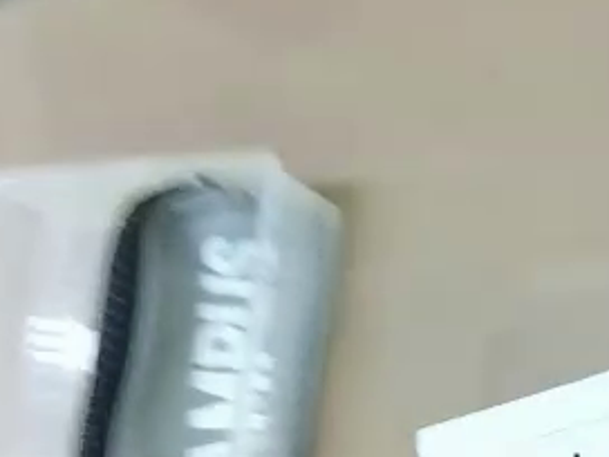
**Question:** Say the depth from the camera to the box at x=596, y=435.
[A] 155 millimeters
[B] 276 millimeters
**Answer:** B

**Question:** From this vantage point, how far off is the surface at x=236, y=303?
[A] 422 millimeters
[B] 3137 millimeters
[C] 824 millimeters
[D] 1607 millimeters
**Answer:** A

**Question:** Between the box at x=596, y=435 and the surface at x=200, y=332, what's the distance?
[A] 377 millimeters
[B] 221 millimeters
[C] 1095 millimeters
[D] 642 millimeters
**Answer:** B

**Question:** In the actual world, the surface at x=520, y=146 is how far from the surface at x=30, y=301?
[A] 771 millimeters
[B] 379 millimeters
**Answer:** B

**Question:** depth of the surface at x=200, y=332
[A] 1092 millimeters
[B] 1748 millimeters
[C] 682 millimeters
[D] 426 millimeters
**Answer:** D

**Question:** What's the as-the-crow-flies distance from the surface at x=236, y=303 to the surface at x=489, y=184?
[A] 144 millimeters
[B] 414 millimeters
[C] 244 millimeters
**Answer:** A

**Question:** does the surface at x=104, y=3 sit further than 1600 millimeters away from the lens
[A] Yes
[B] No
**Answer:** B

